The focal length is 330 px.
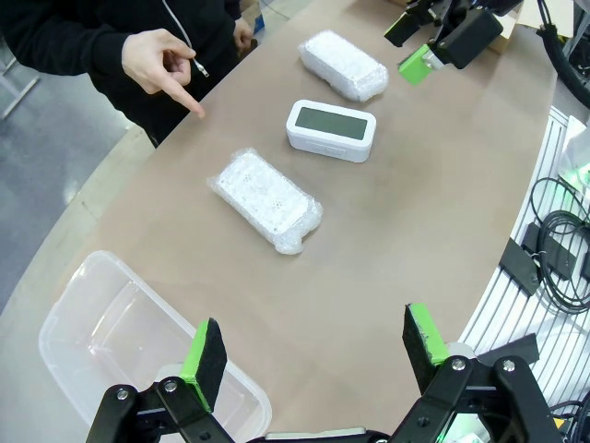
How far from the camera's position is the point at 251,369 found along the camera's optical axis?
0.440 meters

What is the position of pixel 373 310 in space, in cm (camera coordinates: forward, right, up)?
(45.2, 11.2, -12.0)

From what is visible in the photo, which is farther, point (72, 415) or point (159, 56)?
point (72, 415)

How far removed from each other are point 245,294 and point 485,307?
46.2cm

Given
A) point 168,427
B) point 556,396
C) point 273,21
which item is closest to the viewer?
point 168,427

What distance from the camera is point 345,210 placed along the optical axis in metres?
0.502

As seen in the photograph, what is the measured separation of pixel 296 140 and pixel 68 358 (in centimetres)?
50.2

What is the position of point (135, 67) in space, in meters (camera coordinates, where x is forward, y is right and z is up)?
(0.409, -0.230, 0.228)

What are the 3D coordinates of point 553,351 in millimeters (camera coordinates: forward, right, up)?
(516, 548, -266)

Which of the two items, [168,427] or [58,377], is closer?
[168,427]

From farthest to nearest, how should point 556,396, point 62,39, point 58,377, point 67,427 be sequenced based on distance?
1. point 67,427
2. point 556,396
3. point 62,39
4. point 58,377

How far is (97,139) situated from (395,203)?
188.9cm

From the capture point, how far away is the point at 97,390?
1.315 ft

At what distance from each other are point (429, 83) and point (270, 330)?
524 mm

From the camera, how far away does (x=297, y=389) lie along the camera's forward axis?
0.426 m

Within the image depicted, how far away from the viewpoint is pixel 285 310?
1.518ft

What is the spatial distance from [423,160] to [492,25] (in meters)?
0.331

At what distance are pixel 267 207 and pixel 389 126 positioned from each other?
0.261 metres

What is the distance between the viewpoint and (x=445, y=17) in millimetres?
225

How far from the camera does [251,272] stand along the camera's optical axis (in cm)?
48.4

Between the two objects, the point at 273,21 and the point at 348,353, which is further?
the point at 273,21

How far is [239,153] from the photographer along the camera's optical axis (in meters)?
0.548

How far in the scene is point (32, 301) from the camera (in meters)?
1.434
